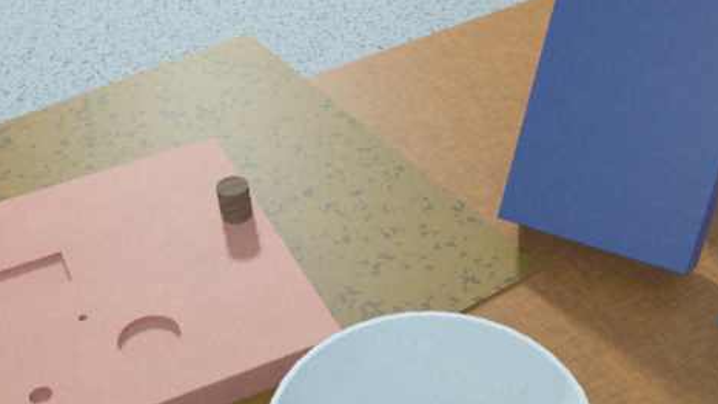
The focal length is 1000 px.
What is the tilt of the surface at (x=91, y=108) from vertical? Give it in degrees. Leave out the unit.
90

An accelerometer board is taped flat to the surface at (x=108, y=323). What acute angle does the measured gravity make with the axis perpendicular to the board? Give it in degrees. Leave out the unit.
0

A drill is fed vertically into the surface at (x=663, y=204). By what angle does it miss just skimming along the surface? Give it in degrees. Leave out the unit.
32

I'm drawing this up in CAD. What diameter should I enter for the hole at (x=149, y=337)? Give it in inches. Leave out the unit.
1.4

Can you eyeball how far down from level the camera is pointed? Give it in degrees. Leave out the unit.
38

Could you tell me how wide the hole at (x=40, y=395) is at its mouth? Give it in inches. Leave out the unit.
0.5

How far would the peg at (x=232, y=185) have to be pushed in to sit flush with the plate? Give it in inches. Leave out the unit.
0.9

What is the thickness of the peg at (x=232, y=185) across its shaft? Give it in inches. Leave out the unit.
0.8

